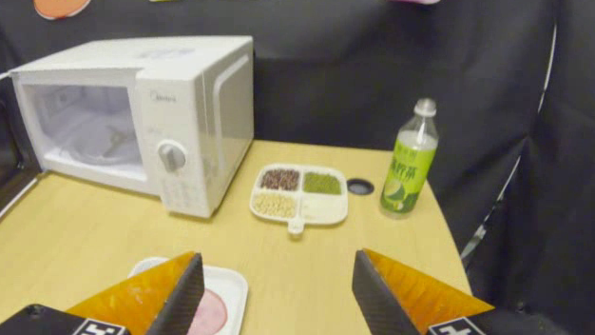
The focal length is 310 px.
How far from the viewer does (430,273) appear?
0.366 meters

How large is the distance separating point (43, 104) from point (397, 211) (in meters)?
0.660

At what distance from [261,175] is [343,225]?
183mm

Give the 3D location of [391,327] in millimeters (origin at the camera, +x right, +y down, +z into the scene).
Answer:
(36, 68, 94)

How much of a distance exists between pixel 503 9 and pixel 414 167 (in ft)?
1.686

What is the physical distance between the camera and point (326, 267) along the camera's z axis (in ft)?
1.245

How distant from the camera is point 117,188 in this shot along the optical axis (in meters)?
0.481

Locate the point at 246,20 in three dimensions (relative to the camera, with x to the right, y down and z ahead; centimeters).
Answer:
(-10.6, -36.2, 58.5)

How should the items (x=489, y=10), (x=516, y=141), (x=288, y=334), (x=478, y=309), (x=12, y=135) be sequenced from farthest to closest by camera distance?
1. (x=516, y=141)
2. (x=489, y=10)
3. (x=12, y=135)
4. (x=288, y=334)
5. (x=478, y=309)

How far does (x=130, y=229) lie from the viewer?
1.312 ft

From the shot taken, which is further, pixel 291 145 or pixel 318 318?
pixel 291 145

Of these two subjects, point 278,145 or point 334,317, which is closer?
point 334,317

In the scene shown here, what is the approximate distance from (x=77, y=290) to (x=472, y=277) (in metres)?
1.056

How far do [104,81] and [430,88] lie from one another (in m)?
0.644

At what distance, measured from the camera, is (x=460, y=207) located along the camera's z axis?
80.6 cm

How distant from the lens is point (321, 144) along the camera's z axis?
2.415 feet

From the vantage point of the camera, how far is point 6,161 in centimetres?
35.3

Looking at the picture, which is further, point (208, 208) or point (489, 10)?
point (489, 10)

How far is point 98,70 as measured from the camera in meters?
0.331

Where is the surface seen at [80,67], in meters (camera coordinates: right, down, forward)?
(-0.315, -0.159, 0.337)

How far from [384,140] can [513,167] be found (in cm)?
41.4

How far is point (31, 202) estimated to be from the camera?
0.401 metres

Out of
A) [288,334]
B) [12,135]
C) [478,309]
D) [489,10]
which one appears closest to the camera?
[478,309]
